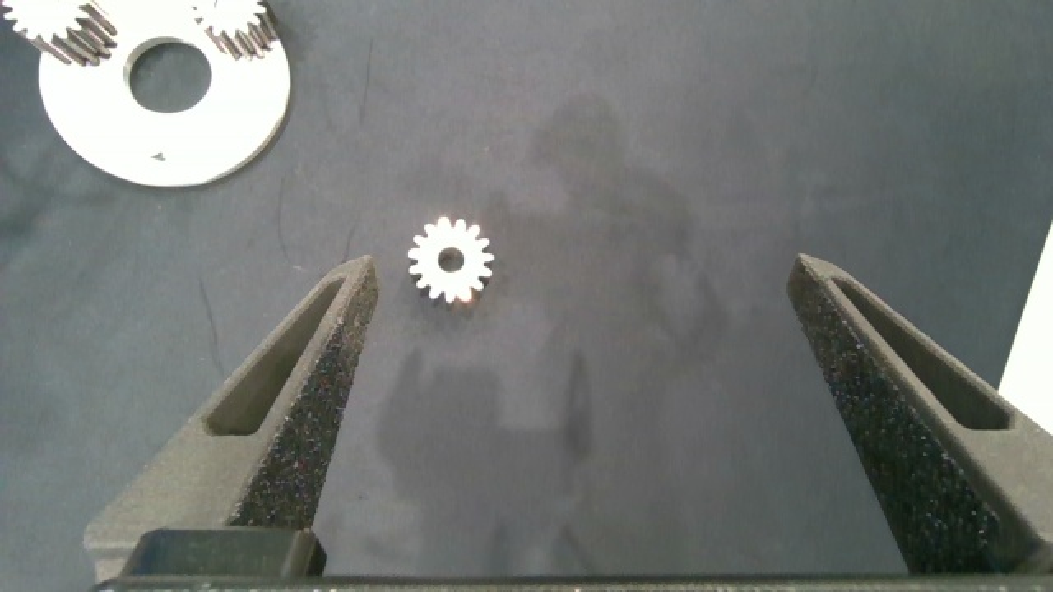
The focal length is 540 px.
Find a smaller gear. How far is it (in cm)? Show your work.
Location: (451, 245)
Edge pixels: (423, 289), (480, 232)
Span in the image = sqrt((480 - 423)^2 + (289 - 232)^2) = 81 px
Physical span ≈ 4.7 cm
Depth = focal length * physical span / span in the image = 540 * 4.7 / 81 = 31.3 cm
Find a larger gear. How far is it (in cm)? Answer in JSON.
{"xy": [63, 25], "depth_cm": 29.3}
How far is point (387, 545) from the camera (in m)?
0.317
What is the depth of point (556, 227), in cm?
35.2
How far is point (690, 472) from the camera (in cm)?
34.6
